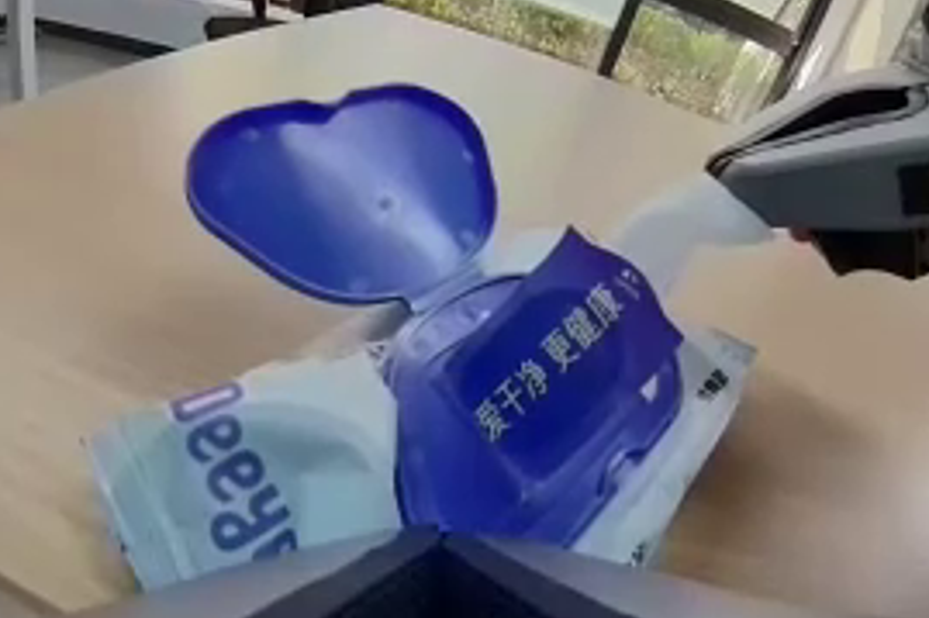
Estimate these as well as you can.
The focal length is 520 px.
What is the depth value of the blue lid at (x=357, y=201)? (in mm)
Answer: 159
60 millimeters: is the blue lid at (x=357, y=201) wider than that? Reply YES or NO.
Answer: YES
